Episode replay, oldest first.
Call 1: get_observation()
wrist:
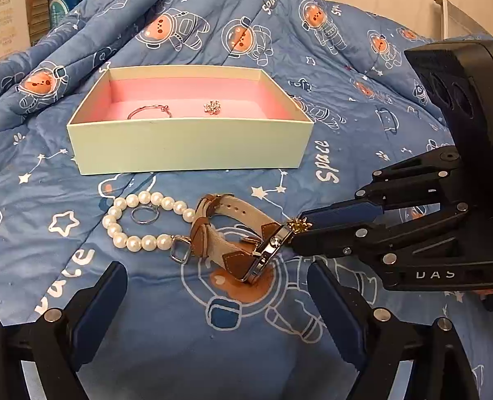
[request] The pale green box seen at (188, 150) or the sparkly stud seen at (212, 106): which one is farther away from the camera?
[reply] The sparkly stud.
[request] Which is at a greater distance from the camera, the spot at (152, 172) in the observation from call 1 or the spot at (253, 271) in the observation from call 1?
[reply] The spot at (152, 172) in the observation from call 1.
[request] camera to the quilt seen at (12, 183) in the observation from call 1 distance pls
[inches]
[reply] 5.5 in.
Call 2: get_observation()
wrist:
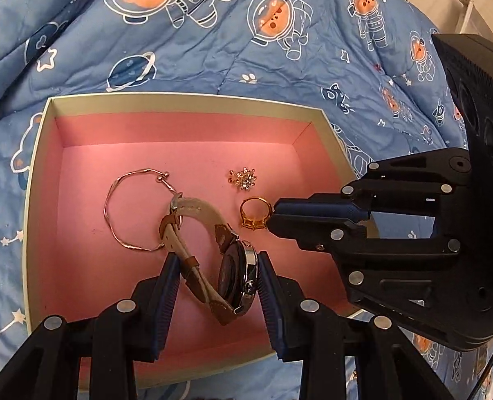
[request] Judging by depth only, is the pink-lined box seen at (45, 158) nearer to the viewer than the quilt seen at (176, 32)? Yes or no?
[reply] Yes.
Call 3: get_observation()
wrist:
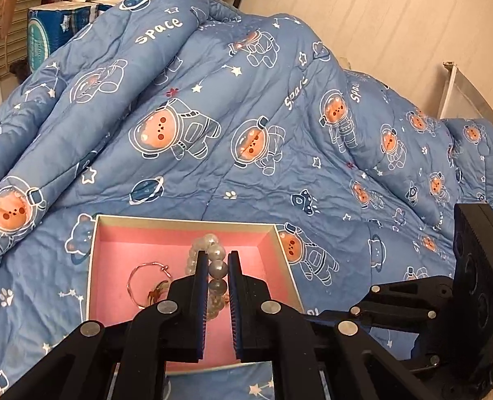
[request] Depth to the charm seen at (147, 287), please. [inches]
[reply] 9.1 in.
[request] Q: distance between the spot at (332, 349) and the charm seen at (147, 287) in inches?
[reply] 8.4 in.
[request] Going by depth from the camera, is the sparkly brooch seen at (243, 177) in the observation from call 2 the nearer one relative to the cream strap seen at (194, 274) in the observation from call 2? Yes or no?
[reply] No.
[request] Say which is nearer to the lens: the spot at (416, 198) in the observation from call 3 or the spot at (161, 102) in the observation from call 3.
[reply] The spot at (161, 102) in the observation from call 3.
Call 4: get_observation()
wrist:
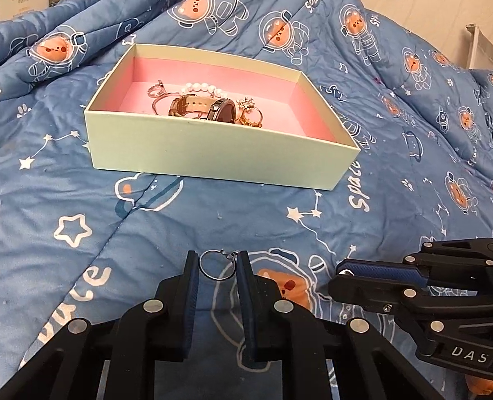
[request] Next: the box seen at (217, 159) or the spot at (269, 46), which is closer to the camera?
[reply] The box seen at (217, 159).
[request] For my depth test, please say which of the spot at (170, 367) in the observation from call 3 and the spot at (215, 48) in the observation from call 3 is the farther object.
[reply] The spot at (215, 48) in the observation from call 3.
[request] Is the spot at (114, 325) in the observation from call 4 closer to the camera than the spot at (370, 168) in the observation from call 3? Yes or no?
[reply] Yes.
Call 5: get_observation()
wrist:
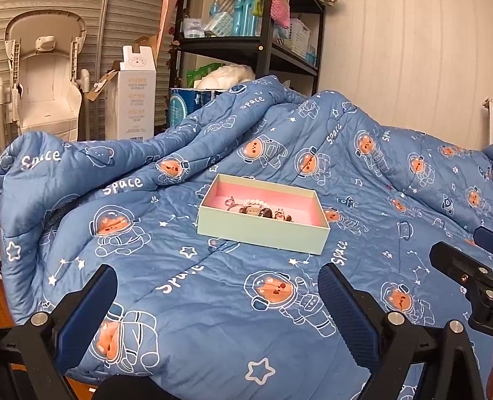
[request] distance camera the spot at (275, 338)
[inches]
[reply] 8.6 in.
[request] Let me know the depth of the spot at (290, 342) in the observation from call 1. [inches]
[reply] 4.6 in.
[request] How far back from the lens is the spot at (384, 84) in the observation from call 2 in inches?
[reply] 15.6 in.
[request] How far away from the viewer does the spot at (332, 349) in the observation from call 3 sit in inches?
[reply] 2.6 in.
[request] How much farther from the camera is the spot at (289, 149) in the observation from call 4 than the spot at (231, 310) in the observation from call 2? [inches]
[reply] 2.4 in.
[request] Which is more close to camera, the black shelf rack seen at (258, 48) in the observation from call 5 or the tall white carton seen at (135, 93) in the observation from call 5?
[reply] The tall white carton.
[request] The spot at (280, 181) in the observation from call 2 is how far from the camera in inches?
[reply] 7.9 in.
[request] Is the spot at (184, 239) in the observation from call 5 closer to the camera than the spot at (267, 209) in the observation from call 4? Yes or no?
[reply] No.
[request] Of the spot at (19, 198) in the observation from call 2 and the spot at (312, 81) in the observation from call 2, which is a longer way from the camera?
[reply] The spot at (312, 81) in the observation from call 2.
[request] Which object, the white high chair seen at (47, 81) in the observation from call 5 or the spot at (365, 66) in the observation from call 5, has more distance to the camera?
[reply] The spot at (365, 66) in the observation from call 5.
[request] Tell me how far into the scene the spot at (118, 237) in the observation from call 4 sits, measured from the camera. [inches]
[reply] 5.0 in.
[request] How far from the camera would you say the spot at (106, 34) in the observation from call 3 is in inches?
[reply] 10.2 in.
